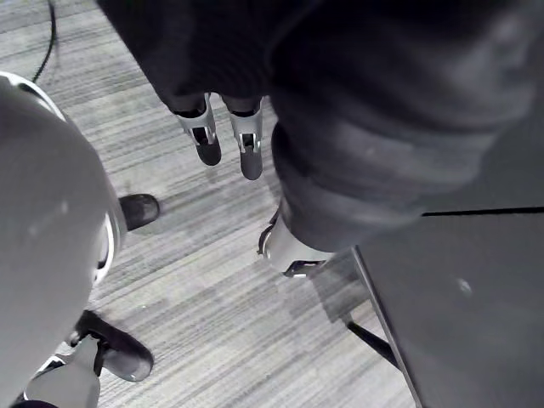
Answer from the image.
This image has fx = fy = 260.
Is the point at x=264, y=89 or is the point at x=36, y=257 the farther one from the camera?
The point at x=36, y=257 is the farther one.
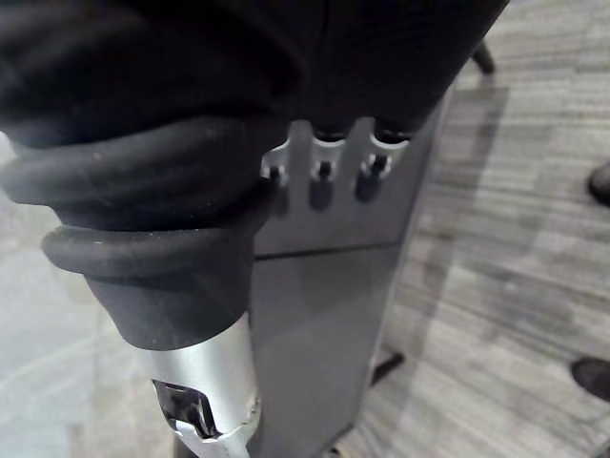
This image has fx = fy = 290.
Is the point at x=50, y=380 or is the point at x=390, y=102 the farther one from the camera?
The point at x=50, y=380 is the farther one.
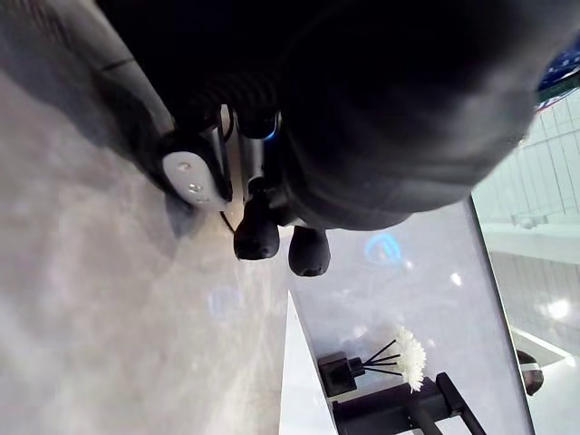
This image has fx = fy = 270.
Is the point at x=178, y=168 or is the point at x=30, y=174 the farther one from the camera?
The point at x=178, y=168 is the farther one.
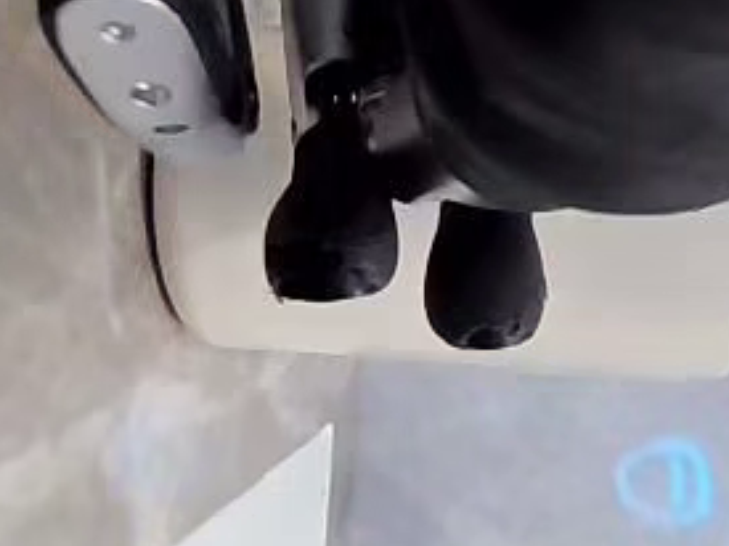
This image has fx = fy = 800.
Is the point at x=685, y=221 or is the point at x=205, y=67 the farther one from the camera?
The point at x=685, y=221 is the farther one.
